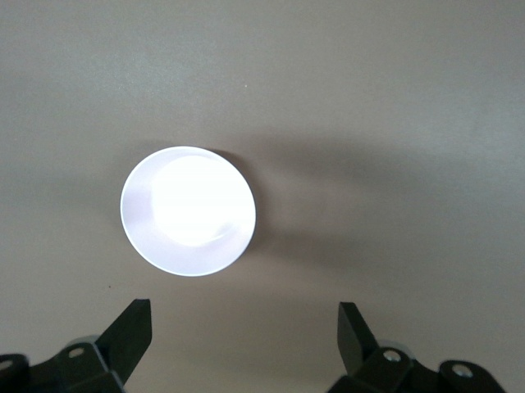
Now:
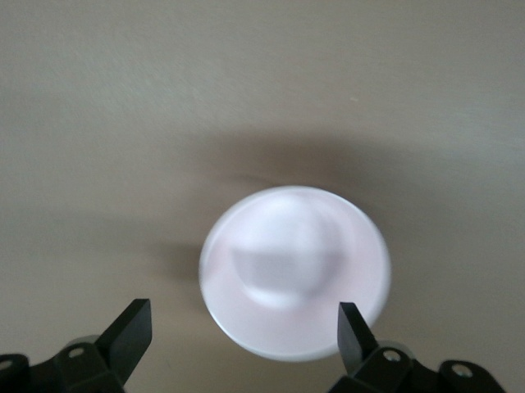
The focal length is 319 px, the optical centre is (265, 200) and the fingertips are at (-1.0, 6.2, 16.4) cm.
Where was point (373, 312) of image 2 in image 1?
[247, 244]
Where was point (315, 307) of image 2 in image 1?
[217, 244]
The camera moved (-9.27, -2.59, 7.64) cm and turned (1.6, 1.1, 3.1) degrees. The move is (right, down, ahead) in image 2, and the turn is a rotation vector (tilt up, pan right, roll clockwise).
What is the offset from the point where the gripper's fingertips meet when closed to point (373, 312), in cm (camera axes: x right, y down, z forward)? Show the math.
Same point in image 1: (247, 244)
Lens distortion: small
Corrected for the turn = (247, 244) rotated by (-1.6, -1.1, -3.1) degrees = (243, 254)
Parallax in x = 243 − 373 = -130 px
Pixels from centre = 243 − 265 = -22 px
Depth = (focal length × move right − pixels from centre × move ahead) / parallax = (319 × (-9.27) − (-22) × 7.64) / (-130) = (-2957.13 − (-168.08)) / (-130) = -2789.05 / (-130) = 21.5 cm
Right of the camera = (x − centre x) × depth / focal length = (373 − 265) × 21.5 / 319 = 7.3 cm
Down from the camera = (y − centre y) × depth / focal length = (312 − 200) × 21.5 / 319 = 7.5 cm
From the fingertips = (right, down, depth) − fingertips = (7.3, 7.5, 21.5) − (-1.0, 6.2, 16.4) = (8.3, 1.3, 5.1) cm
Would closing now pinch that exact spot? no
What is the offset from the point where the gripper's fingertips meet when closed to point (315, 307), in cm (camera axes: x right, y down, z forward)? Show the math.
Same point in image 1: (217, 244)
Lens distortion: small
Corrected for the turn = (217, 244) rotated by (-1.6, -1.1, -3.1) degrees = (213, 256)
Parallax in x = 213 − 315 = -102 px
Pixels from centre = 213 − 265 = -52 px
Depth = (focal length × move right − pixels from centre × move ahead) / parallax = (319 × (-9.27) − (-52) × 7.64) / (-102) = (-2957.13 − (-397.28)) / (-102) = -2559.85 / (-102) = 25.1 cm
Right of the camera = (x − centre x) × depth / focal length = (315 − 265) × 25.1 / 319 = 3.9 cm
Down from the camera = (y − centre y) × depth / focal length = (307 − 200) × 25.1 / 319 = 8.4 cm
From the fingertips = (right, down, depth) − fingertips = (3.9, 8.4, 25.1) − (-1.0, 6.2, 16.4) = (4.9, 2.2, 8.7) cm
Would closing now pinch that exact spot? no
